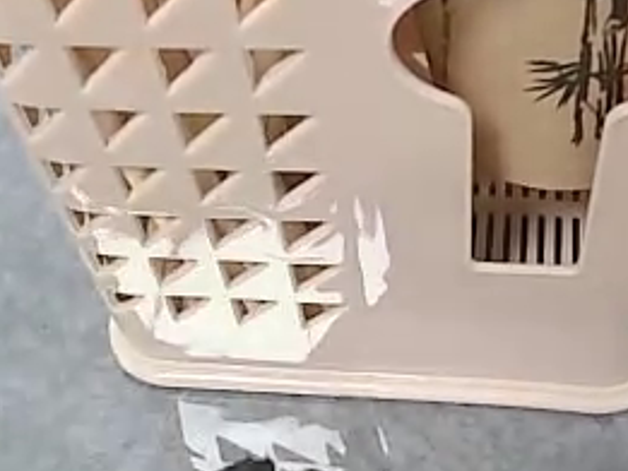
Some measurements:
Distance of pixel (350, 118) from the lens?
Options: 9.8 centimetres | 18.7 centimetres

18.7 centimetres

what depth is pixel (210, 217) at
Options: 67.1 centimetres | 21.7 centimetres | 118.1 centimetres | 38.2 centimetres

21.7 centimetres

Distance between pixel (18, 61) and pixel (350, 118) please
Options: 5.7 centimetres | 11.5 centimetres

5.7 centimetres

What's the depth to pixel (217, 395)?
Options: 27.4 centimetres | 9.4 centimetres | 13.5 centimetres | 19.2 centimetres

27.4 centimetres

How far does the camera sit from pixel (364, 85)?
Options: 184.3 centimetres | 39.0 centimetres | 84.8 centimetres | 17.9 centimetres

17.9 centimetres

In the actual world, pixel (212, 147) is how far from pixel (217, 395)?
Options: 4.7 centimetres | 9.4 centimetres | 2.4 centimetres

9.4 centimetres

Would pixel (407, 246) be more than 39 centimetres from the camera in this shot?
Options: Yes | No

No

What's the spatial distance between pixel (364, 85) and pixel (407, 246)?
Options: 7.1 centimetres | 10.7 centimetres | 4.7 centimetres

4.7 centimetres

